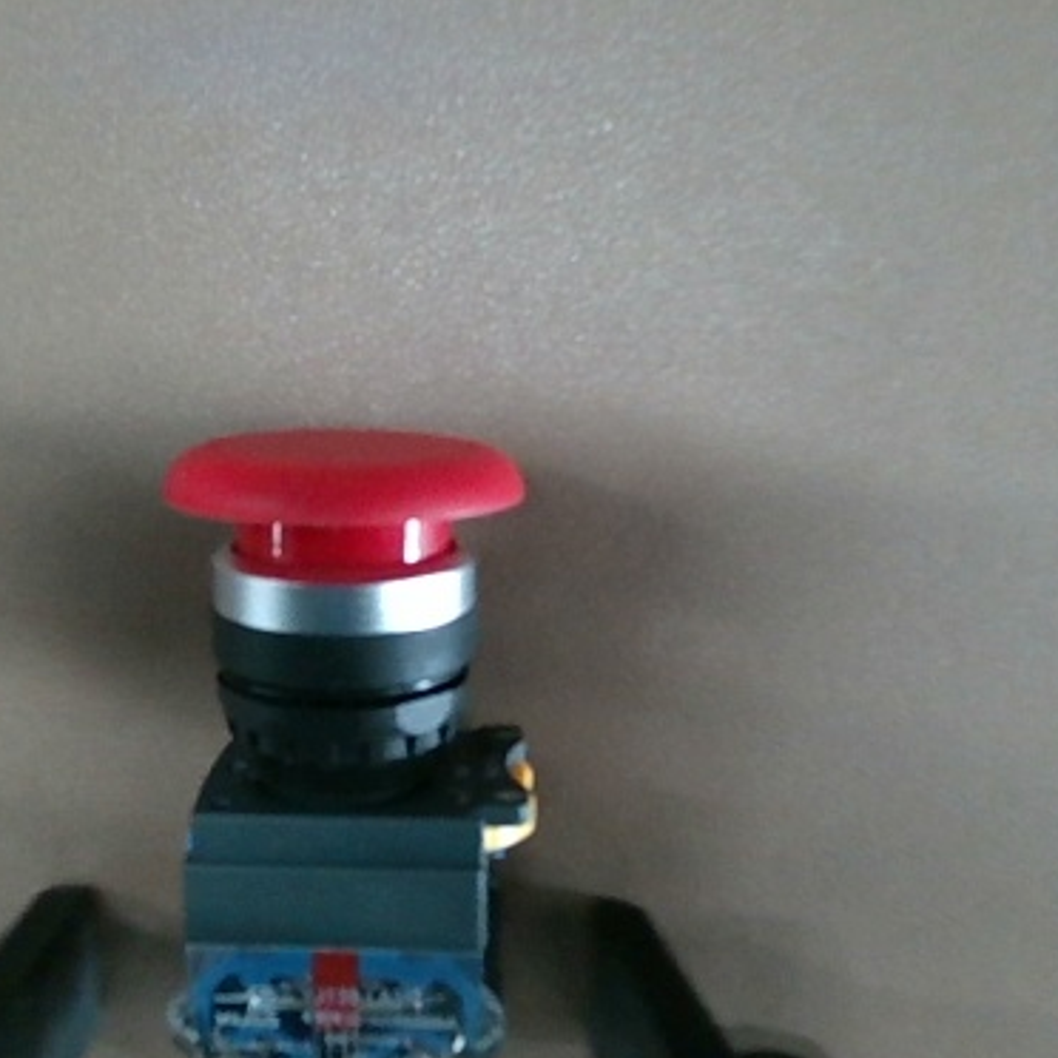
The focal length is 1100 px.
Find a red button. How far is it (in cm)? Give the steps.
Pixel: (322, 504)
Edge pixels: (177, 506), (507, 506)
Size in pixels = 507 - 177 = 330 px
True size ≈ 3.5 cm
Depth = focal length × true size / size in pixels = 1100 × 3.5 / 330 = 11.7 cm
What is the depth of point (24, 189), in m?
0.134
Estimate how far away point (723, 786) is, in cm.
14.3
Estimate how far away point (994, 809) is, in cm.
14.2
